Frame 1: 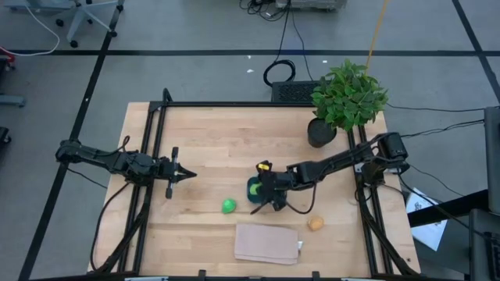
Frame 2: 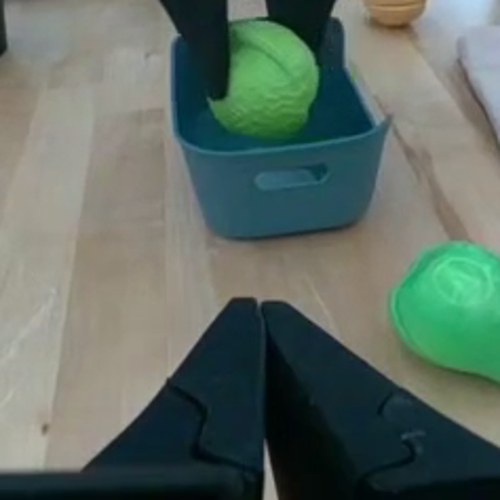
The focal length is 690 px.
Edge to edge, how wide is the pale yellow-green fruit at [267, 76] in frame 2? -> 41mm.
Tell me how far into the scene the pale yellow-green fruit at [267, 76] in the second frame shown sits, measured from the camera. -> 307mm.
